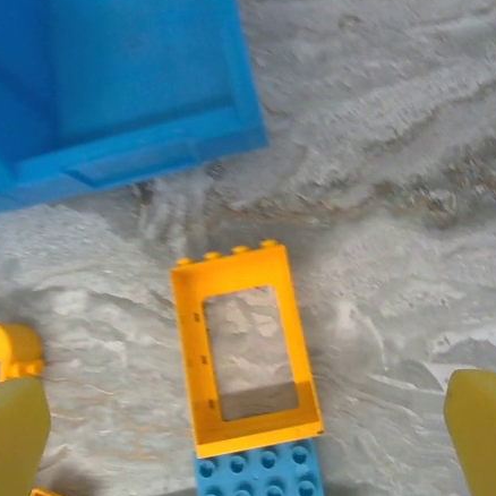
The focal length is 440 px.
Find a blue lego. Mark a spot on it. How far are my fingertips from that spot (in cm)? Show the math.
Where the fingertips would meet: pixel (246, 395), depth ≈ 9.3 cm
Blue lego: pixel (279, 471), depth ≈ 22.2 cm
Forward = object depth − fingertip depth = 22.2 − 9.3 = 12.9 cm
Right of the fingertips ≈ 1.8 cm
Down from the fingertips ≈ 8.7 cm
Straight-line distance = √(forward² + right² + down²) = √(12.9² + 1.8² + 8.7²) = 15.7 cm
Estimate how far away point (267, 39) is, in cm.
30.3
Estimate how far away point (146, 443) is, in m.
0.25
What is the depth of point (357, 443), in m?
0.24
